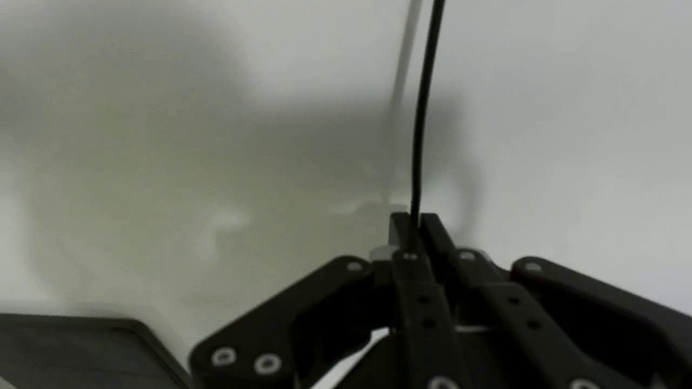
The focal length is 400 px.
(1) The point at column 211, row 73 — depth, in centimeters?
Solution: approx. 17.9 cm
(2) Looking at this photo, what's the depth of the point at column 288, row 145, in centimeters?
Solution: approx. 19.3 cm
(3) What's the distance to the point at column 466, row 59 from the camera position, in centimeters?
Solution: approx. 14.8 cm
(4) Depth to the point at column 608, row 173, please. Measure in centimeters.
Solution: approx. 16.2 cm
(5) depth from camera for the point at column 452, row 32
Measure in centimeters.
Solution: approx. 14.3 cm
